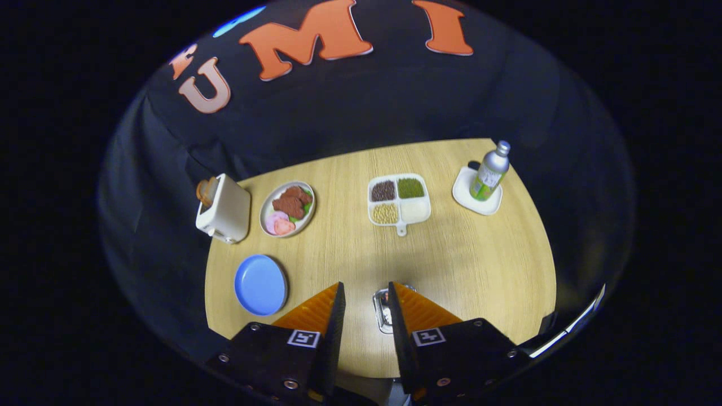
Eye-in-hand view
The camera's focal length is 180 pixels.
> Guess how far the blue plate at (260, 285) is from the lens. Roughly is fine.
0.42m.
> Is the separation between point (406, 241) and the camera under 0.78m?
Yes.
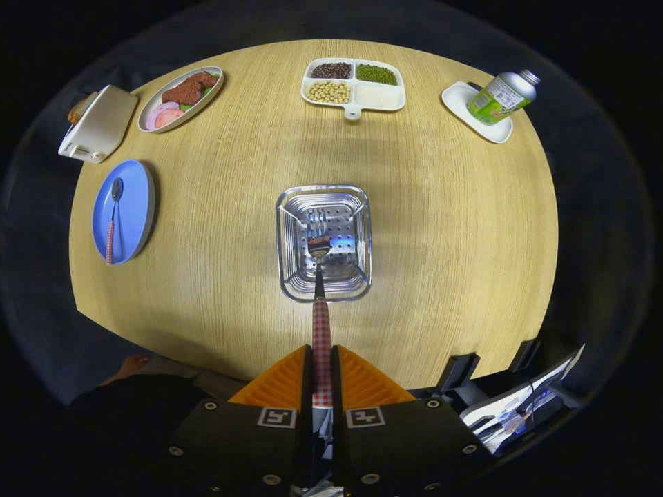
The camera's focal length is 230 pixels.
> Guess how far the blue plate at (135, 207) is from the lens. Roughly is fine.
0.28m.
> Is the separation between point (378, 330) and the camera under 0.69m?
Yes.
